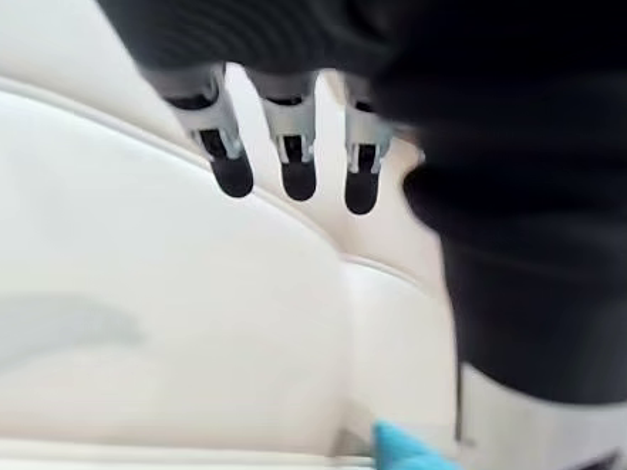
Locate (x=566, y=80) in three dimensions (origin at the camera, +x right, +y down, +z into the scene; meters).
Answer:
(0.025, -0.015, 0.043)

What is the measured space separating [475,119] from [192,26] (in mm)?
45

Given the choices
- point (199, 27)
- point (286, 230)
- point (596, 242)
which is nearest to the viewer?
point (596, 242)

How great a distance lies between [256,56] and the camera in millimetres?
72

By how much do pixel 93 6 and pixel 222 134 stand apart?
18.3cm

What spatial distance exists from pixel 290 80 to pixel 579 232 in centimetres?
8.2

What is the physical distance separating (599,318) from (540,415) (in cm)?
1.9

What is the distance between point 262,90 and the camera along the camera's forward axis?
0.376ft

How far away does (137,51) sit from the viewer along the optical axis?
0.080 meters

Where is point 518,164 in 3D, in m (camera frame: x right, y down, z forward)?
(0.023, -0.008, 0.047)

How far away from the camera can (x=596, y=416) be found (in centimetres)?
5.4

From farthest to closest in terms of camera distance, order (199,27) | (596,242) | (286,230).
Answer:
1. (286,230)
2. (199,27)
3. (596,242)

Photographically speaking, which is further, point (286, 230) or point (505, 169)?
point (286, 230)

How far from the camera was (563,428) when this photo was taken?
56 millimetres

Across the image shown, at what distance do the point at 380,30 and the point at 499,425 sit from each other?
58 mm

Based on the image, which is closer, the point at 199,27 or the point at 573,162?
the point at 573,162

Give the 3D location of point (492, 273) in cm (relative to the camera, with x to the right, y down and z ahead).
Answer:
(2.2, 0.5, 5.1)

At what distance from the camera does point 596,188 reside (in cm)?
4.4

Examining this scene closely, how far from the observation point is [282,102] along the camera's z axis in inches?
5.21

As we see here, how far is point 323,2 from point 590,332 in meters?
0.053

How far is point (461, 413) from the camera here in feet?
0.232

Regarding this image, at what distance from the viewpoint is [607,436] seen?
0.185 feet
